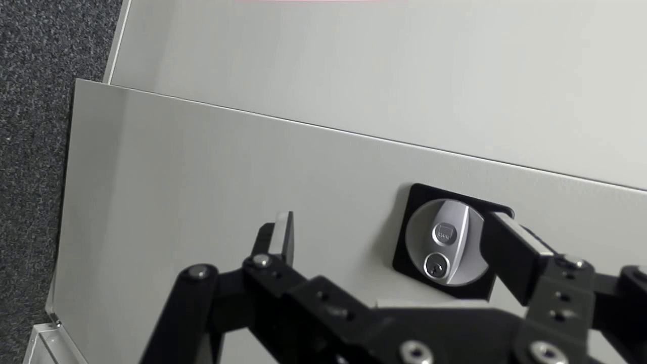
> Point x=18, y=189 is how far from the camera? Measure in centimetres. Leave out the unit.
85.8
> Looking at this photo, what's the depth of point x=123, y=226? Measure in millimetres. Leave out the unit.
690
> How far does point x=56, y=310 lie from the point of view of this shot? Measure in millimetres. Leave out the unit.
936
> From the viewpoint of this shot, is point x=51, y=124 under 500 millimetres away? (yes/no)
no
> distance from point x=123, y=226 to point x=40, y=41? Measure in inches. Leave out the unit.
20.2
